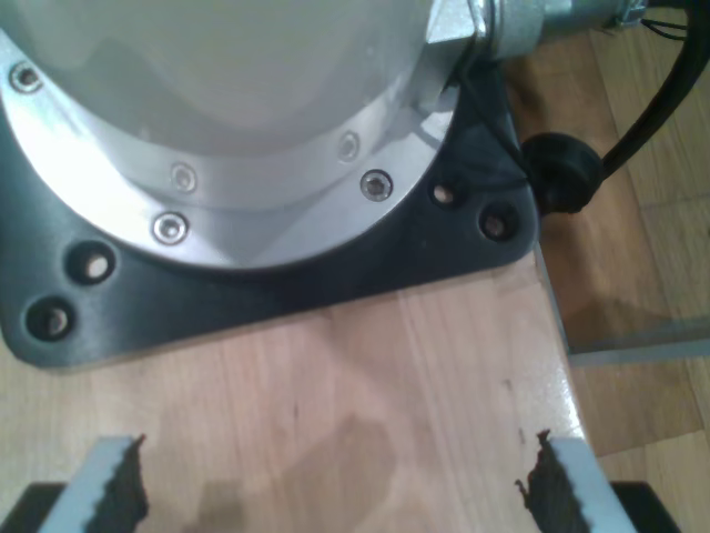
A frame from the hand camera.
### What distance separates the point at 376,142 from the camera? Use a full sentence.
Along the camera's viewing axis, the point at 376,142 is 12.4 centimeters out.

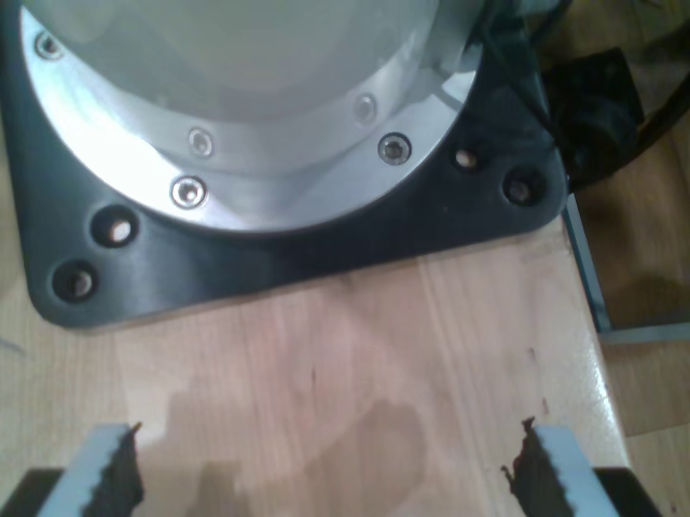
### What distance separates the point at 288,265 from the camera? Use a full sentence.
Along the camera's viewing axis, the point at 288,265 is 16.8 centimeters out.

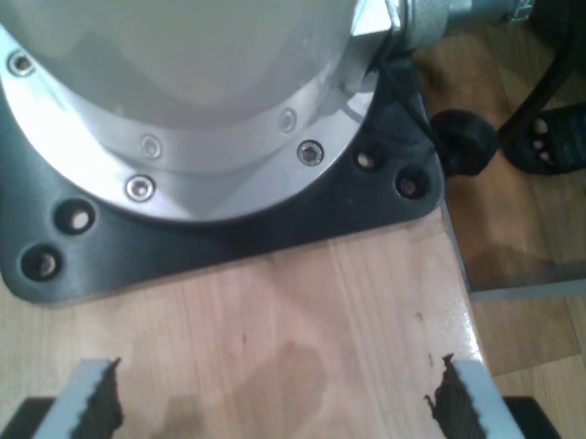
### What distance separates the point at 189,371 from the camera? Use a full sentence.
Along the camera's viewing axis, the point at 189,371 is 18.4 centimeters out.

